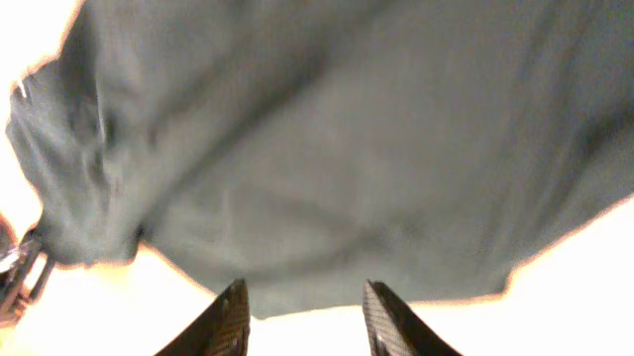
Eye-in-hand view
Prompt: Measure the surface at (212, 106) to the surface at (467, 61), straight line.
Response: 16.2 cm or so.

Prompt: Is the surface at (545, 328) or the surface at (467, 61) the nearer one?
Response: The surface at (467, 61) is the nearer one.

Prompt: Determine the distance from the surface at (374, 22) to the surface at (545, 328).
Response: They're about 20.0 cm apart.

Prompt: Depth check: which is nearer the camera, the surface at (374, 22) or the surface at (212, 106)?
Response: The surface at (374, 22) is the nearer one.

